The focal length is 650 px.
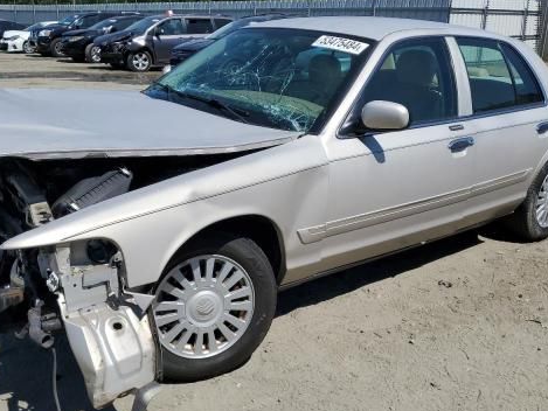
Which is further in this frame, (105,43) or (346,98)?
(105,43)

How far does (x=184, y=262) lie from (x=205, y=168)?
45cm

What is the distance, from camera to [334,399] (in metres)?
3.14

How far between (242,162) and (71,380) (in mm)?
1346

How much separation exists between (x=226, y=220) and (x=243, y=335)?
2.02ft

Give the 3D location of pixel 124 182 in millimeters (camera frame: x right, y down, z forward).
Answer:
(-684, -104, 2950)

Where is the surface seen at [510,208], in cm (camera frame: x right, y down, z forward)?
(173, 2, 484)

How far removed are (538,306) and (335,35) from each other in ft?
7.03

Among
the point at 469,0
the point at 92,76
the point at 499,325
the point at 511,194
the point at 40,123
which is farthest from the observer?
the point at 469,0

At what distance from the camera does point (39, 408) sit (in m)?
2.94

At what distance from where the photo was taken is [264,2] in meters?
27.4

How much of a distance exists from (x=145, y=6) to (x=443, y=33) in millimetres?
33588

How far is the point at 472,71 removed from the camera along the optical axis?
433cm

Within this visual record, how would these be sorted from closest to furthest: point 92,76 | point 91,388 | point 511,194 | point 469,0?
point 91,388, point 511,194, point 92,76, point 469,0

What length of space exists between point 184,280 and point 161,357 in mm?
405

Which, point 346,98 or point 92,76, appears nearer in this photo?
point 346,98

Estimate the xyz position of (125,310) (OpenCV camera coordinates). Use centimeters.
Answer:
(-61, 43, 267)

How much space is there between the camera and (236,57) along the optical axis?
167 inches

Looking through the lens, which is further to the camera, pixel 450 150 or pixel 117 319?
pixel 450 150

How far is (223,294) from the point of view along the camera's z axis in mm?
3175

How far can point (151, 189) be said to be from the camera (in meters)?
2.82

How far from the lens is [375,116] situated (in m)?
3.42

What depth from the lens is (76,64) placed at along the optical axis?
20047 millimetres
